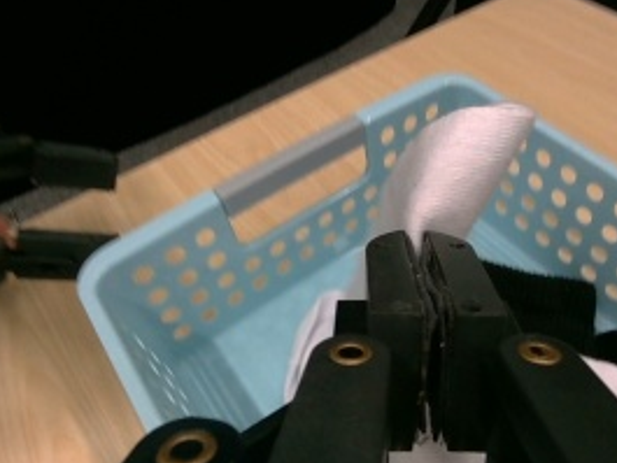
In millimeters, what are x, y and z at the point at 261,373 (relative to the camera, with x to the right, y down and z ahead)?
(-23, 71, 258)

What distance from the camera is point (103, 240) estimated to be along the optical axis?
0.239 metres

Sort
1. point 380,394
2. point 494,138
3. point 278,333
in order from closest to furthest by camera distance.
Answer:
1. point 380,394
2. point 494,138
3. point 278,333

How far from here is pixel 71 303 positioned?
0.306 meters

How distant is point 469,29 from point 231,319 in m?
0.343

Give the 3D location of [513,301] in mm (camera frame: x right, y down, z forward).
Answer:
(103, 35, 244)

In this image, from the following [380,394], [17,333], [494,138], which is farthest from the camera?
[17,333]

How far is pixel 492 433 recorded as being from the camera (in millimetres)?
72

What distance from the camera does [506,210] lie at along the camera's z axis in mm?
274

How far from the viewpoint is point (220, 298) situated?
10.14 inches

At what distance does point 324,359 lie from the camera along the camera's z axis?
7.0 cm

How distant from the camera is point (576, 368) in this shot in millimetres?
63

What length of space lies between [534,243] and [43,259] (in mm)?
239

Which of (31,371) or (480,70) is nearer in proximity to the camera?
(31,371)

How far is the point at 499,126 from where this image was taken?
11.7 centimetres

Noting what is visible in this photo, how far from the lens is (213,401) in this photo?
0.251 meters

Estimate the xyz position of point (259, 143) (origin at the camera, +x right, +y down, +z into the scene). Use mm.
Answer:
(-34, -65, 378)

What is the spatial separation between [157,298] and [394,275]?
16.7 centimetres

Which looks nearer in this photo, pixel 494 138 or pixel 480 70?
pixel 494 138

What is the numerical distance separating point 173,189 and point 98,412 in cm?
15.3

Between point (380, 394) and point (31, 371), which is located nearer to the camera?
point (380, 394)

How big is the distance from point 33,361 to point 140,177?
0.139 metres

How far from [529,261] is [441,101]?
4.03 inches
